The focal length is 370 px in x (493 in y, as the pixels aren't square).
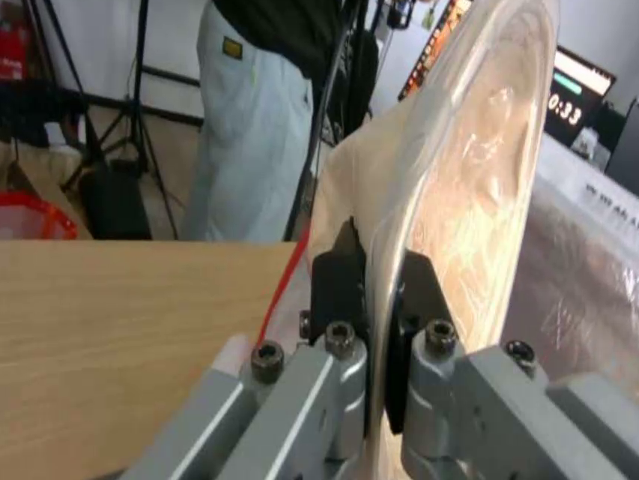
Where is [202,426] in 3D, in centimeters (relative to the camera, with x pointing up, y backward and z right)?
(-2.8, -7.3, -2.3)

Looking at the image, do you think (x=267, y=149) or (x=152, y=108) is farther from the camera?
(x=152, y=108)

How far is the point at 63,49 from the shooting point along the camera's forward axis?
6.996ft

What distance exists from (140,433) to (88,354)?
94 millimetres

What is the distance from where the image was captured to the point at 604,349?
0.249 m

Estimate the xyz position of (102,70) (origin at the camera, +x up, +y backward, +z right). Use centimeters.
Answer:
(81.1, -237.8, -138.8)

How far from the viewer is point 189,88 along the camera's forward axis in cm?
249.7

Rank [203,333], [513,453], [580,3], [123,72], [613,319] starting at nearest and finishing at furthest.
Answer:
[513,453]
[613,319]
[203,333]
[123,72]
[580,3]

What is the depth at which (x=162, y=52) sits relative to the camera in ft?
7.637

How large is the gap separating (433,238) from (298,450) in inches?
5.22

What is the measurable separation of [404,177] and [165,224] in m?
2.002

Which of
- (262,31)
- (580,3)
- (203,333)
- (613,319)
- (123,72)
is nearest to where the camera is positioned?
(613,319)

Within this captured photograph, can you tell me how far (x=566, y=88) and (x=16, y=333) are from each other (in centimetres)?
131.1

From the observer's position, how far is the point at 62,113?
76.06 inches

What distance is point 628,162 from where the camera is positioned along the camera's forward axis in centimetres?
150.4

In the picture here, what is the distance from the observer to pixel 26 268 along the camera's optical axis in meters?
0.436

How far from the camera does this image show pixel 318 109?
1.073 meters

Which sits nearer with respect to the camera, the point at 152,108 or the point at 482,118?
the point at 482,118

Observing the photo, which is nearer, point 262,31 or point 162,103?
point 262,31

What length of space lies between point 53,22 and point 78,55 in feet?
0.835

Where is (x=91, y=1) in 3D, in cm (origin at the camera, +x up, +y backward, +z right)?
(106.0, -220.5, -135.0)

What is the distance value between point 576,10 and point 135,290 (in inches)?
156.82

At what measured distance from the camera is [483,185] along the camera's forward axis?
0.184 meters
